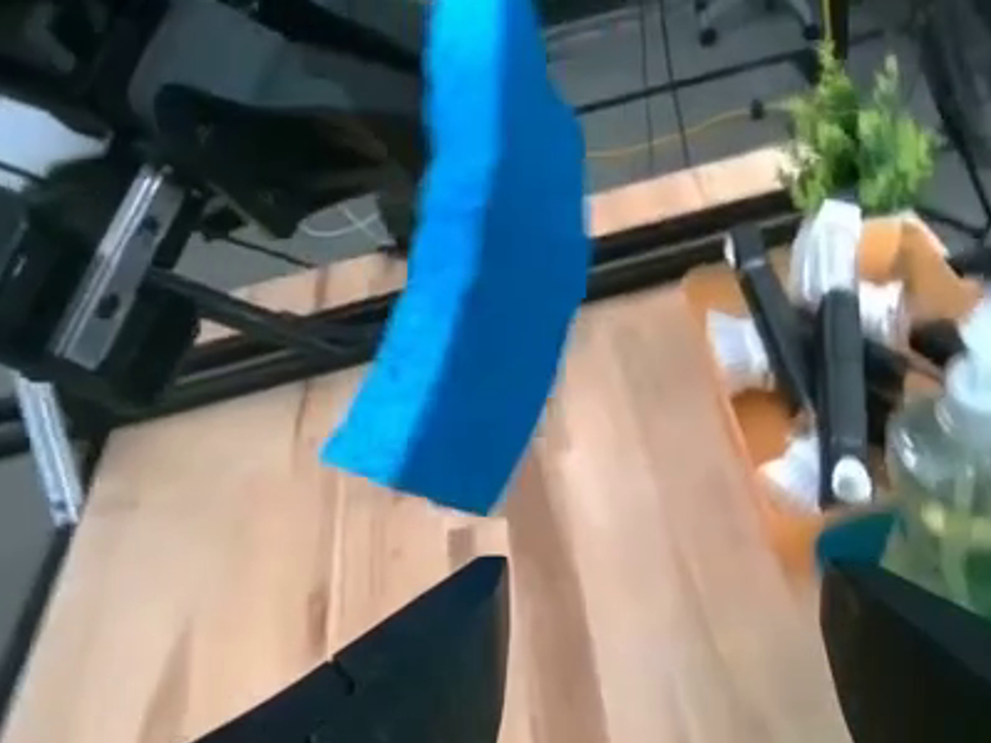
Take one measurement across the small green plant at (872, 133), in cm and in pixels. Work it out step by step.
Actual size ≈ 10.2 cm
Edge pixels: (793, 125), (931, 139)
Size in pixels = √((931 − 793)² + (139 − 125)²) = 139 px
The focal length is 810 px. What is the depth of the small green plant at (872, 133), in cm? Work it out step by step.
Distance = focal length × actual size ÷ size in pixels = 810 × 10.2 ÷ 139 = 59.4 cm
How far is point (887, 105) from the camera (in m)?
0.594
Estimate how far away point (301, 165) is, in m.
0.195
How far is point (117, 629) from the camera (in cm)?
57.2
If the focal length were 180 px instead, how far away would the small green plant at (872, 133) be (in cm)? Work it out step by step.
Distance = focal length × actual size ÷ size in pixels = 180 × 10.2 ÷ 139 = 13.2 cm
